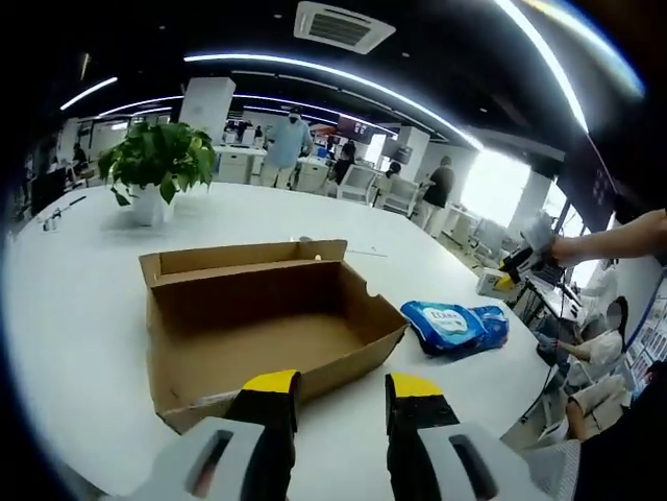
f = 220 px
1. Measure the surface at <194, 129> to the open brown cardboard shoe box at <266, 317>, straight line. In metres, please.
Roughly 0.559 metres.
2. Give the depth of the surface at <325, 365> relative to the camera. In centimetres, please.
Roughly 18.7 centimetres.
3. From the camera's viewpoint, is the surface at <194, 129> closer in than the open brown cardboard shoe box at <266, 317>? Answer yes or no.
No.
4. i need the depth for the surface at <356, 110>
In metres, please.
Roughly 4.647 metres.
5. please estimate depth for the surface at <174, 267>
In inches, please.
Roughly 11.9 inches.
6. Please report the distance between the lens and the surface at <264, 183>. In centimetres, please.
Roughly 255.8 centimetres.
